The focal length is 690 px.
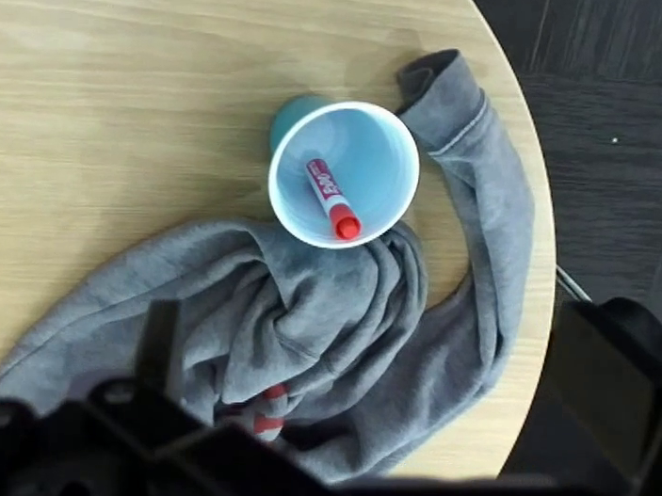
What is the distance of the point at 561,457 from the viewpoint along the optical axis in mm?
1032

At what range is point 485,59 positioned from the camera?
1.852 ft

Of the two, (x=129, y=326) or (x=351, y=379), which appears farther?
(x=351, y=379)

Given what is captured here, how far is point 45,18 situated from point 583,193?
1301 millimetres

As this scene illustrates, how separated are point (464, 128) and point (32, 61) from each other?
31.9 cm

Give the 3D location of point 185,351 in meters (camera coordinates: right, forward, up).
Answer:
(-0.111, 0.517, -0.079)

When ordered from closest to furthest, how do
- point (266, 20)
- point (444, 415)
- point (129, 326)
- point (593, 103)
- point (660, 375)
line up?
point (660, 375) → point (266, 20) → point (129, 326) → point (444, 415) → point (593, 103)

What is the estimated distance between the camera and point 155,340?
132 millimetres

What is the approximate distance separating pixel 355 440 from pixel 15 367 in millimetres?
297

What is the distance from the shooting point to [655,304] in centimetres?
169.9

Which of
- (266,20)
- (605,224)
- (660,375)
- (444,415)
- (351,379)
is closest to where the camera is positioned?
(660,375)

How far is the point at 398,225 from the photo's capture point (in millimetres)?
566

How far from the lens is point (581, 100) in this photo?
1467 millimetres

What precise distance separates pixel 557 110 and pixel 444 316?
0.958 metres

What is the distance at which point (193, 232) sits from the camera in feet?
1.648

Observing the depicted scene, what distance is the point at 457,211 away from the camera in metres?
0.595

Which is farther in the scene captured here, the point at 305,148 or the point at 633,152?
the point at 633,152

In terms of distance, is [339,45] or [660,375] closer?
[660,375]

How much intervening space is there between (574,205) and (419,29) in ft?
3.630

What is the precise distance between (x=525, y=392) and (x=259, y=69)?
16.01 inches

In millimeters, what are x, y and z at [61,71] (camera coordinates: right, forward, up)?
(-196, 484, 130)

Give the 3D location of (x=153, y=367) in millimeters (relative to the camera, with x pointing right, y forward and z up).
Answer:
(-32, 124, -22)

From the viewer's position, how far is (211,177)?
542mm
